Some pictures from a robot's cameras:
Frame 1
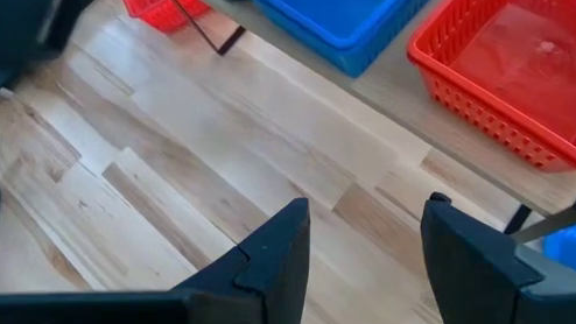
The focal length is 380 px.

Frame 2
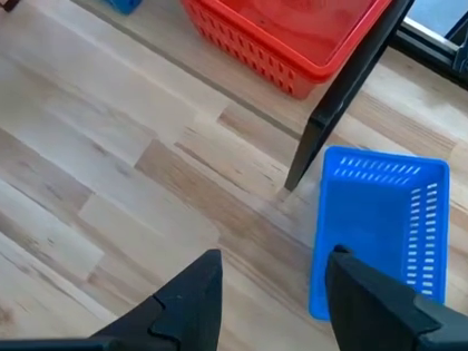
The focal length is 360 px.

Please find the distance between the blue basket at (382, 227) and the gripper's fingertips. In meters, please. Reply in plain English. Looks like 0.295 meters.
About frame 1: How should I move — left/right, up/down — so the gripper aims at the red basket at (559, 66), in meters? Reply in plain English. Correction is 0.132 meters right and 0.021 meters up.
